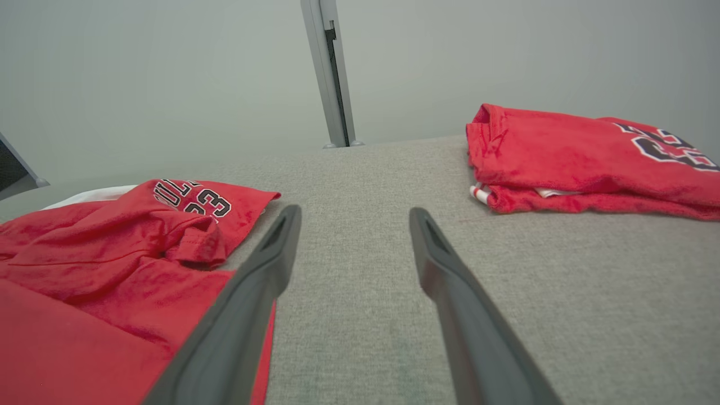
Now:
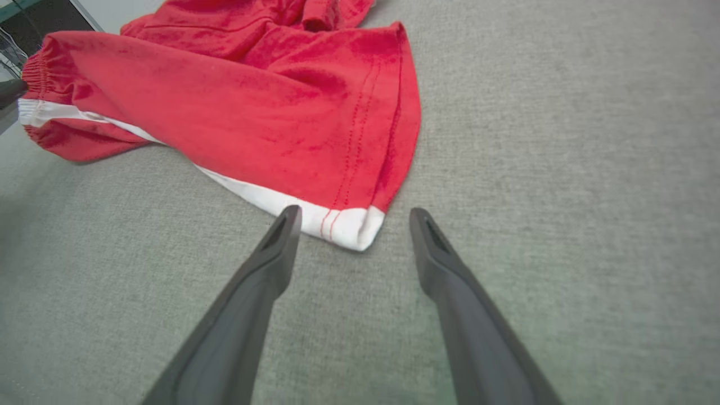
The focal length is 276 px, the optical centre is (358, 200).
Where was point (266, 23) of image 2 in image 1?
[141, 258]
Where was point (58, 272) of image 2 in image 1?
out of view
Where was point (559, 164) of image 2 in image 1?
out of view
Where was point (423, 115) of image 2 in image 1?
[269, 390]
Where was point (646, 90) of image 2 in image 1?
hidden
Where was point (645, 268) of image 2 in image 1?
out of view
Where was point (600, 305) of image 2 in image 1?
out of view
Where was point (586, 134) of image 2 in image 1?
out of view
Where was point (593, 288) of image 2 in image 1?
out of view
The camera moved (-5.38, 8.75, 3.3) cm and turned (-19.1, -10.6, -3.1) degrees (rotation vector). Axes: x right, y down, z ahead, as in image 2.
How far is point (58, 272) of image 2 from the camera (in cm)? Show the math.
Same point in image 1: out of view, so can't triangulate
Estimated depth: about 15.4 cm
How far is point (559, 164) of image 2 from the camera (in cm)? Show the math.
Same point in image 1: out of view, so can't triangulate
Estimated depth: about 10.8 cm
